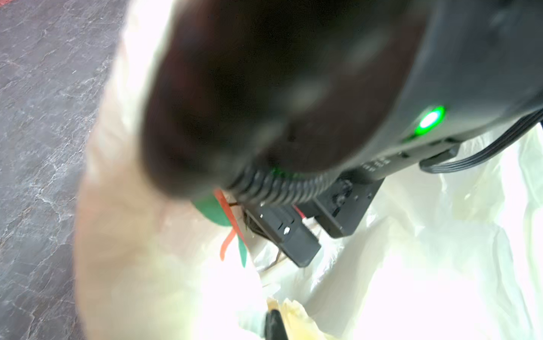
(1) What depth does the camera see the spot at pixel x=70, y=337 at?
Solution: Around 21 cm
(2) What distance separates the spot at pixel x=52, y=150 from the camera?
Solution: Around 30 cm
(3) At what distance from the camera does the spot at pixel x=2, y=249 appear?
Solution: Around 24 cm
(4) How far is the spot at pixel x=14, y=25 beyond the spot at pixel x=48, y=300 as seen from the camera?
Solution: Around 17 cm
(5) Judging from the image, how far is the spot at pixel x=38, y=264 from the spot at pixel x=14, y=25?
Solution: Around 38 cm
